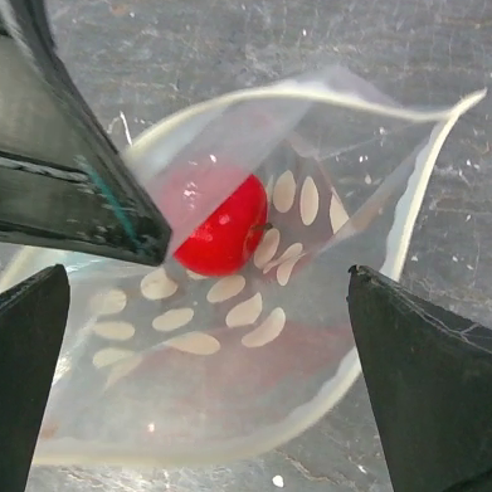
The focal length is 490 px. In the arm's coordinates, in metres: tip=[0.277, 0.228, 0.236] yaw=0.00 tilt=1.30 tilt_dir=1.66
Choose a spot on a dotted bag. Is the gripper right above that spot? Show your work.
Dotted bag: pixel (189, 391)
Where the gripper would land: (302, 358)
Error right in the image ~ -0.084 m
Error up in the image ~ -0.021 m
Image right, in the arm's axes = (cos(yaw), sin(yaw)) = (cos(0.00), sin(0.00)) = (1.000, 0.000)
Image up, in the arm's axes = (-sin(yaw), cos(yaw)) = (0.000, 1.000)
Move = error right * image right + error up * image up = -0.084 * (1.000, 0.000) + (-0.021) * (0.000, 1.000) = (-0.084, -0.021) m
New position = tip + move = (0.277, 0.228) + (-0.084, -0.021) = (0.193, 0.207) m
Distance to move = sqrt((-0.084)**2 + (-0.021)**2) = 0.087 m
Lined up (within 0.02 m)? 0.087 >= 0.02, so no
